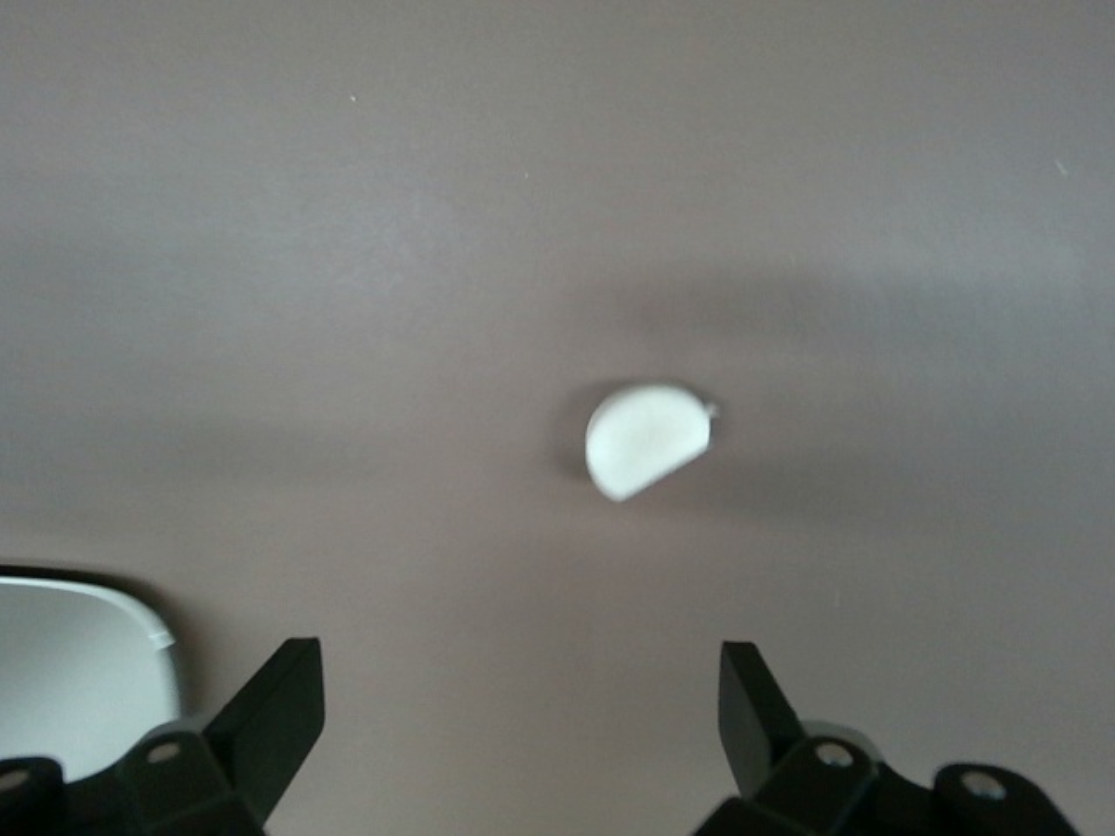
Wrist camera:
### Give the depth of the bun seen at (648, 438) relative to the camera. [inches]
13.1 inches

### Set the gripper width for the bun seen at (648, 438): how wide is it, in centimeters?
6.4 centimeters

